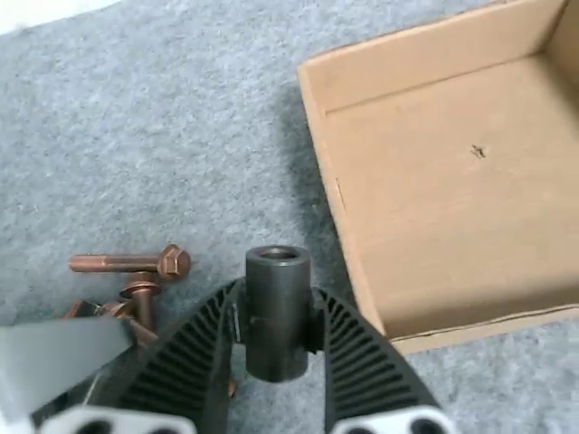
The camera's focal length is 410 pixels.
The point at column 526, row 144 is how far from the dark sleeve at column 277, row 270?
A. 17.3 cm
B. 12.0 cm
A. 17.3 cm
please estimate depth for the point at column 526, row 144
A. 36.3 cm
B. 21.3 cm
B. 21.3 cm
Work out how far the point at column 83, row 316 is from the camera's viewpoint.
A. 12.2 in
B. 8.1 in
B. 8.1 in
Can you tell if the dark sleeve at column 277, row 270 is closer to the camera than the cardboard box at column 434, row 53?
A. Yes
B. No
A. Yes
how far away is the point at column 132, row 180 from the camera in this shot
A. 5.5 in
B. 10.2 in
B. 10.2 in
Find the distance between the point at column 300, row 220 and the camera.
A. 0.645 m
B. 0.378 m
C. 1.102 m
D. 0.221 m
D. 0.221 m
